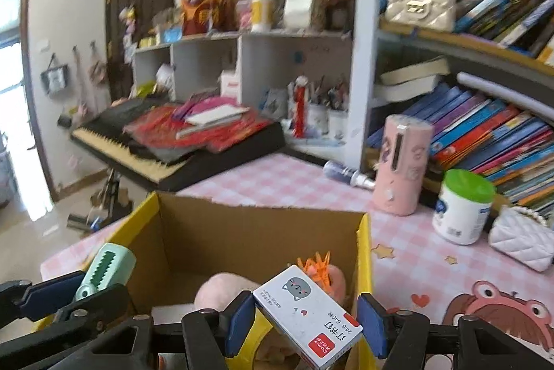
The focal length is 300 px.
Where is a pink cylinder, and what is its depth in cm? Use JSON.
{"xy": [408, 136], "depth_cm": 43.3}
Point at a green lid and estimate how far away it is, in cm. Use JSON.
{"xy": [468, 185], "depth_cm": 41.8}
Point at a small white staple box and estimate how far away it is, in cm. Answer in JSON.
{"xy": [322, 331], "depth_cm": 12.8}
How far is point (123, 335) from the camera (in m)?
0.074
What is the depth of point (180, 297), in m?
0.334
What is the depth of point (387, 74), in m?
0.535
